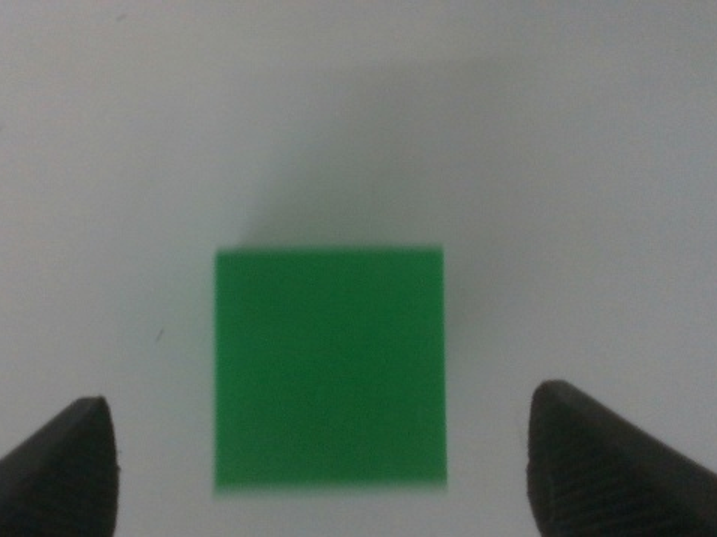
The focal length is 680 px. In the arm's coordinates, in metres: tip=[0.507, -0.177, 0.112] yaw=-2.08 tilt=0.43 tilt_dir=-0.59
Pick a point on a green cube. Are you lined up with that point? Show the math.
Green cube: pixel (330, 369)
Spot straight below the gripper: (325, 408)
Offset right in the picture ≈ 0.001 m
Offset up in the picture ≈ 0.008 m
Picture right, in the arm's axes = (cos(yaw), sin(yaw)) = (cos(-2.08), sin(-2.08)) = (-0.487, -0.873)
Picture up, in the arm's axes = (-sin(yaw), cos(yaw)) = (0.873, -0.487)
Move = offset right × picture right + offset up × picture up = 0.001 × (-0.487, -0.873) + 0.008 × (0.873, -0.487) = (0.006, -0.005) m
Target = tip + move = (0.507, -0.177) + (0.006, -0.005) = (0.513, -0.182) m
Length of the move = √(0.006² + (-0.005)²) = 0.008 m
Lined up (within 0.02 m)? 0.008 < 0.02, so yes
